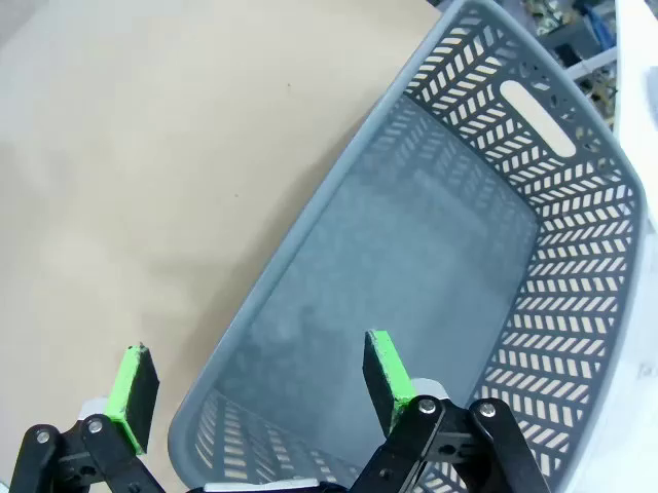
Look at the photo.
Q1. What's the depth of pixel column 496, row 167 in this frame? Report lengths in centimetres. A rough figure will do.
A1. 31 cm

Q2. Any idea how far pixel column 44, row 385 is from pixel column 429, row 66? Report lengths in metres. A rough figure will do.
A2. 0.36 m

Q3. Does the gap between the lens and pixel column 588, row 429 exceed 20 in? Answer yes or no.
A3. no

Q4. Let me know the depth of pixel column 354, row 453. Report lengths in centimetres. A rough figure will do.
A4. 25 cm

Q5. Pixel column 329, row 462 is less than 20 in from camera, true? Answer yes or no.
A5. yes

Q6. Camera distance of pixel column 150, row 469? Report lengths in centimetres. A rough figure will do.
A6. 21 cm

